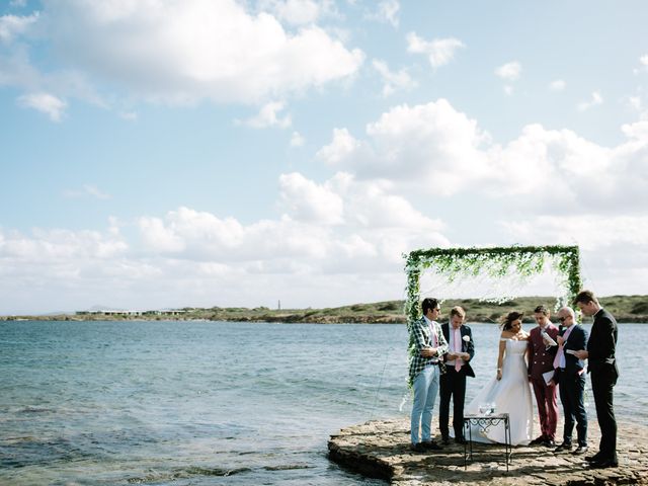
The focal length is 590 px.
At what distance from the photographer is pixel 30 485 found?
11.3 meters

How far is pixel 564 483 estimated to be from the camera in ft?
28.0

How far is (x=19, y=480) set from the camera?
11695 millimetres

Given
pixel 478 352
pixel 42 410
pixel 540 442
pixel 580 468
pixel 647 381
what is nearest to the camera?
pixel 580 468

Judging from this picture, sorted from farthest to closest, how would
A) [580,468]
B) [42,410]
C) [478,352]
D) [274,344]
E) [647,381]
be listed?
[274,344] > [478,352] > [647,381] > [42,410] > [580,468]

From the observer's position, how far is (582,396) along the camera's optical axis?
33.5 ft

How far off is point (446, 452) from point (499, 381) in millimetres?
1772

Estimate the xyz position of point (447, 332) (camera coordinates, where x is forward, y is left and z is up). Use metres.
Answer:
(10.94, -2.28, -1.66)

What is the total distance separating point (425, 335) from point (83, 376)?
28526 millimetres

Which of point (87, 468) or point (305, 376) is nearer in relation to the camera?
point (87, 468)

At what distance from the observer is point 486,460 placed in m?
9.81

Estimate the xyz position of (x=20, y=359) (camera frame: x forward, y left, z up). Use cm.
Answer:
(4534, 2331, -899)

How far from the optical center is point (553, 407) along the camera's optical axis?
426 inches

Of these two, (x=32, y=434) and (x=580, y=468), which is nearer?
(x=580, y=468)

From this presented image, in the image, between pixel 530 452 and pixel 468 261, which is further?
pixel 468 261

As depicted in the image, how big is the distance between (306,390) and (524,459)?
16943 millimetres

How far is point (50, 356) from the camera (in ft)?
162

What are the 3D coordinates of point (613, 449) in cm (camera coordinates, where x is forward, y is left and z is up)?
(925, -453, -323)

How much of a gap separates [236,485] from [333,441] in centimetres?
227

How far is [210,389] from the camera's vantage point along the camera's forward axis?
89.0ft

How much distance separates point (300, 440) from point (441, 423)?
16.5ft

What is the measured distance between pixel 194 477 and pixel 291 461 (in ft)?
6.80

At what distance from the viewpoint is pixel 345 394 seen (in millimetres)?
24547
